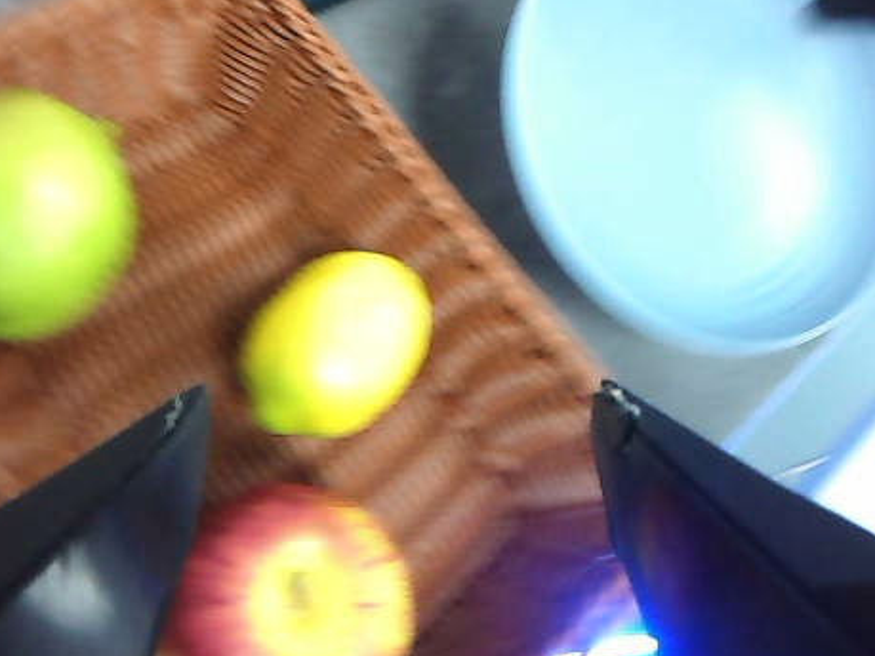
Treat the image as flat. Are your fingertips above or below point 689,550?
above
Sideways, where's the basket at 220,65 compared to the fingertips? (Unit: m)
0.078 meters to the left
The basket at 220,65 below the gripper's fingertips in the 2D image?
no
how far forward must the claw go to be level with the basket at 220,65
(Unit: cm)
25.6 centimeters
